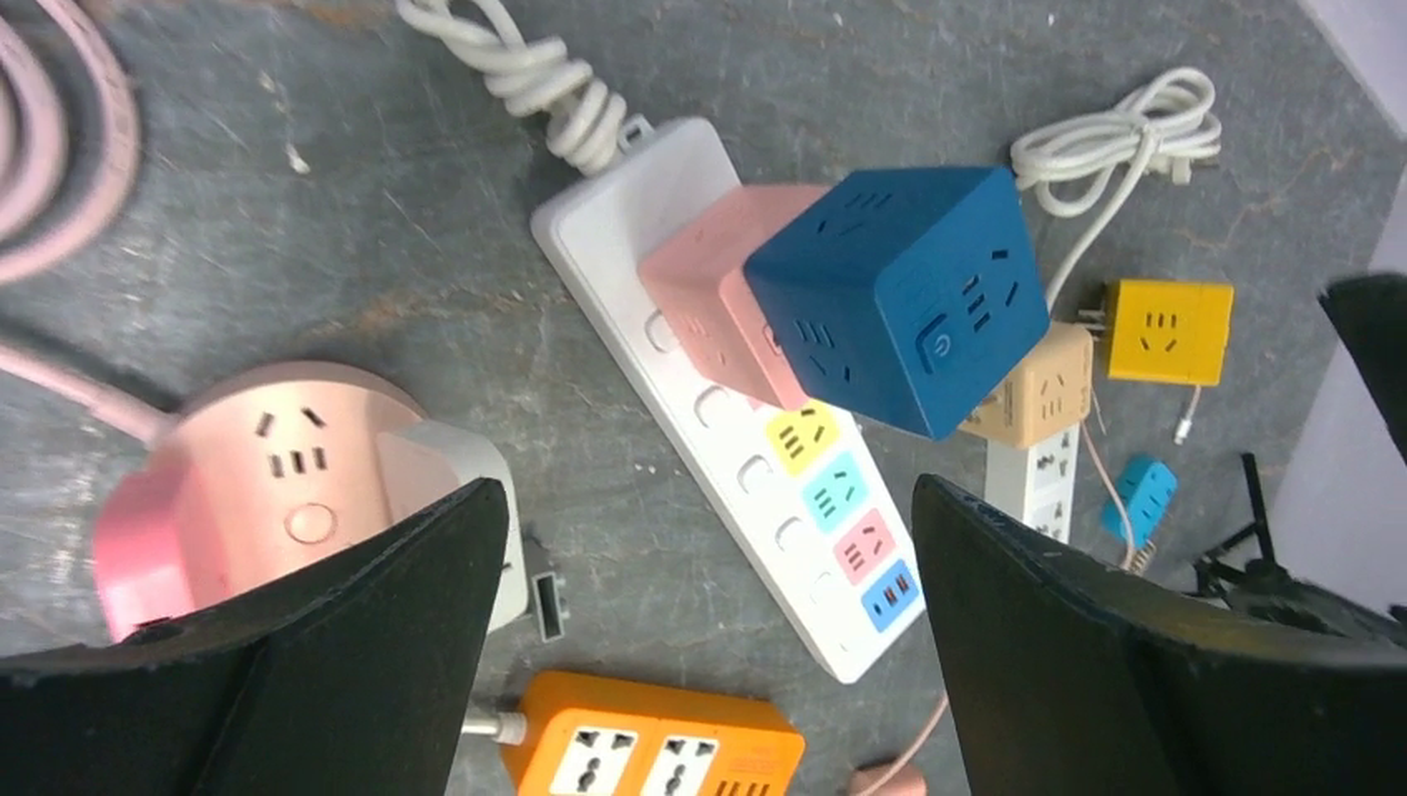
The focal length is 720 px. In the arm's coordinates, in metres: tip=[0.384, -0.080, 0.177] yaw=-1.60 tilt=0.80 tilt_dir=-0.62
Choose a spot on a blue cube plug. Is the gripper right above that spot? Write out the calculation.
Blue cube plug: pixel (891, 281)
Where the gripper would land: (506, 361)
Gap right in the picture: about 0.063 m
Gap up in the picture: about 0.040 m
Picture right, in the arm's axes = (cos(yaw), sin(yaw)) = (cos(-1.60), sin(-1.60)) = (-0.029, -1.000)
Picture up, in the arm's axes = (-sin(yaw), cos(yaw)) = (1.000, -0.029)
Move = gap right * picture right + gap up * picture up = 0.063 * (-0.029, -1.000) + 0.040 * (1.000, -0.029) = (0.038, -0.064) m
Target = tip + move = (0.384, -0.080) + (0.038, -0.064) = (0.422, -0.144) m
Length of the move = sqrt(0.038^2 + (-0.064)^2) = 0.074 m
Lined up (within 0.02 m)? 0.074 >= 0.02, so no
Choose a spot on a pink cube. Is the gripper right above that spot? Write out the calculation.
Pink cube: pixel (691, 269)
Where the gripper would land: (506, 361)
Gap right in the picture: about 0.048 m
Gap up in the picture: about 0.038 m
Picture right, in the arm's axes = (cos(yaw), sin(yaw)) = (cos(-1.60), sin(-1.60)) = (-0.029, -1.000)
Picture up, in the arm's axes = (-sin(yaw), cos(yaw)) = (1.000, -0.029)
Move = gap right * picture right + gap up * picture up = 0.048 * (-0.029, -1.000) + 0.038 * (1.000, -0.029) = (0.037, -0.049) m
Target = tip + move = (0.384, -0.080) + (0.037, -0.049) = (0.421, -0.129) m
Length of the move = sqrt(0.037^2 + (-0.049)^2) = 0.061 m
Lined up (within 0.02 m)? 0.061 >= 0.02, so no
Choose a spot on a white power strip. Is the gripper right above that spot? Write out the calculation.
White power strip: pixel (1027, 490)
Where the gripper would land: (506, 361)
Gap right in the picture: about 0.301 m
Gap up in the picture: about -0.105 m
Picture right, in the arm's axes = (cos(yaw), sin(yaw)) = (cos(-1.60), sin(-1.60)) = (-0.029, -1.000)
Picture up, in the arm's axes = (-sin(yaw), cos(yaw)) = (1.000, -0.029)
Move = gap right * picture right + gap up * picture up = 0.301 * (-0.029, -1.000) + (-0.105) * (1.000, -0.029) = (-0.114, -0.298) m
Target = tip + move = (0.384, -0.080) + (-0.114, -0.298) = (0.270, -0.378) m
Length of the move = sqrt((-0.114)^2 + (-0.298)^2) = 0.319 m
Lined up (within 0.02 m)? 0.319 >= 0.02, so no
